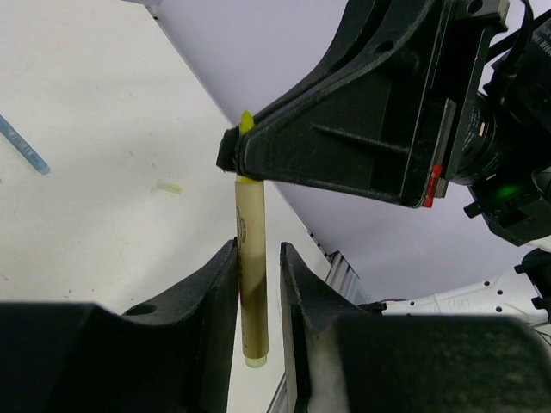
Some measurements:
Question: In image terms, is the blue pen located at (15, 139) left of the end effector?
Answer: yes

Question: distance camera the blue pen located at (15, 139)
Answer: approximately 366 millimetres

